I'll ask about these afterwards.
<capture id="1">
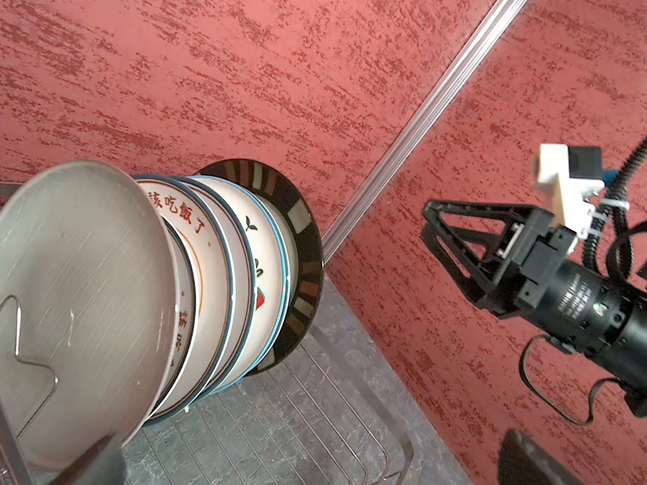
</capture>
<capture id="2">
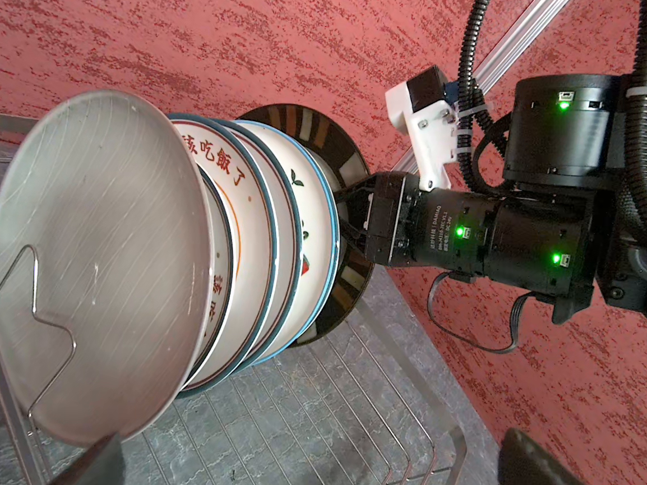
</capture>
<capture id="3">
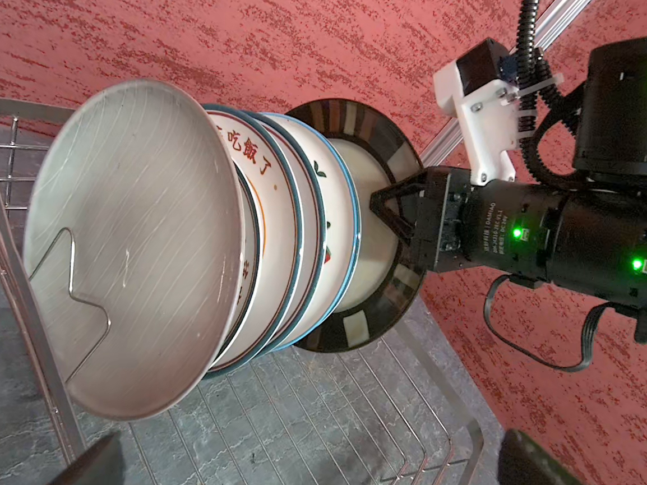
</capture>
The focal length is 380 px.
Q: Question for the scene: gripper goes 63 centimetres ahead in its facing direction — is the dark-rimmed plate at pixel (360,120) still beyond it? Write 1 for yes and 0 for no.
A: 0
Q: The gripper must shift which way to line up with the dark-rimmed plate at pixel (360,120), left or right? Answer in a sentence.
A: To center on the dark-rimmed plate at pixel (360,120), the arm must translate right.
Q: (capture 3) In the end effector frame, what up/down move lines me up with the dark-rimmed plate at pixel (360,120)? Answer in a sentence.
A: Seen from the wrist camera, the dark-rimmed plate at pixel (360,120) sits off the gripper axis vertically, at 2.2 centimetres up.
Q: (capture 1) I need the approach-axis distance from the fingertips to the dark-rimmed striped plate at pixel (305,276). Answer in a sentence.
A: The forward offset of the dark-rimmed striped plate at pixel (305,276) from the gripper's fingertips along the gripper's pointing direction is 27.1 centimetres.
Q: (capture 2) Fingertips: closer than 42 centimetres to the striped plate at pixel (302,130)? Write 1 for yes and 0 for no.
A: 1
